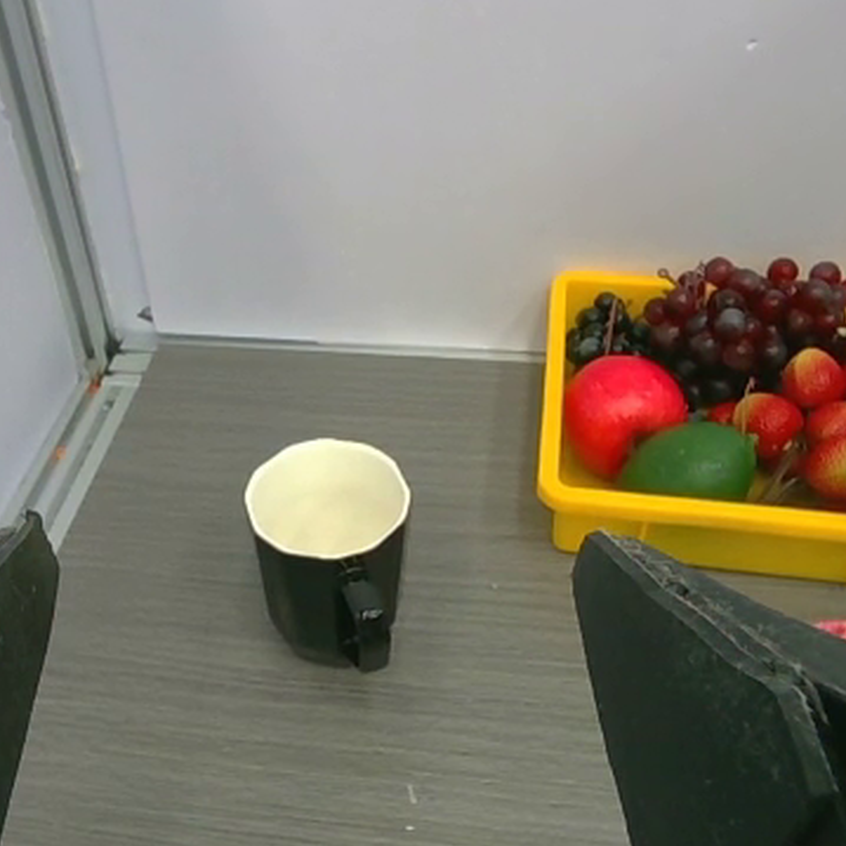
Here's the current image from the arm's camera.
Operator: What's the along-axis gap between the gripper tips and the black cup?
[A] 3.0 inches
[B] 8.5 inches
[C] 1.8 inches
[D] 5.0 inches
Robot: [B]
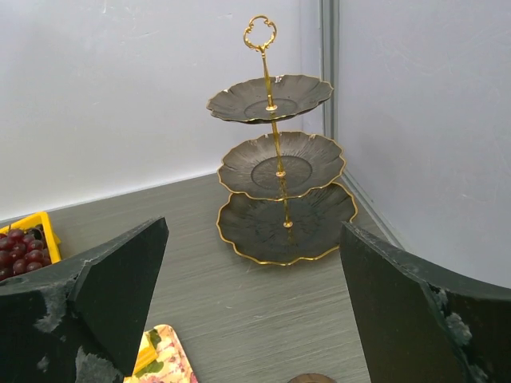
Operator: What's the along-axis gap between the gripper tips and the dark gold-rimmed stand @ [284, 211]?
[A] 32.8 inches
[B] 57.5 inches
[C] 10.6 inches
[D] 18.7 inches
Robot: [C]
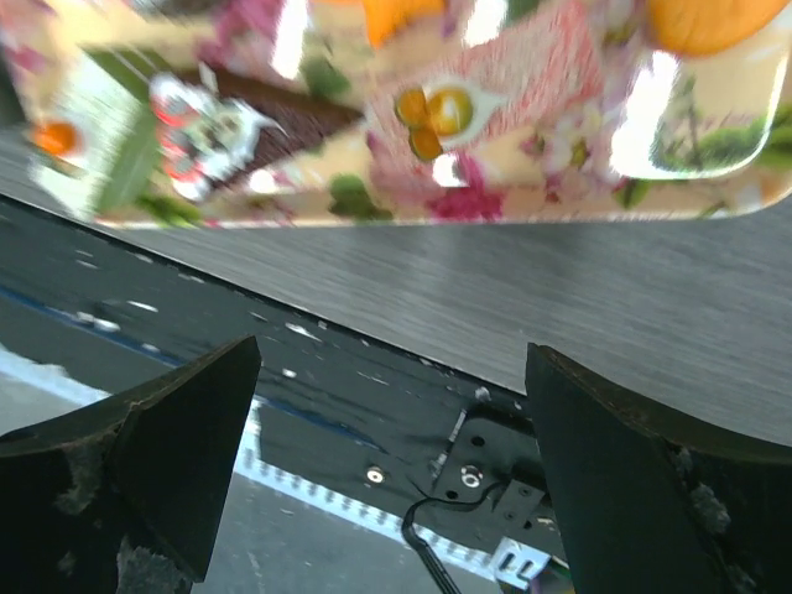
Operator: What's the along-axis gap between the gripper tips and the orange pastry @ [691, 27]?
[A] 1.5 inches
[B] 3.9 inches
[C] 2.4 inches
[D] 0.9 inches
Robot: [C]
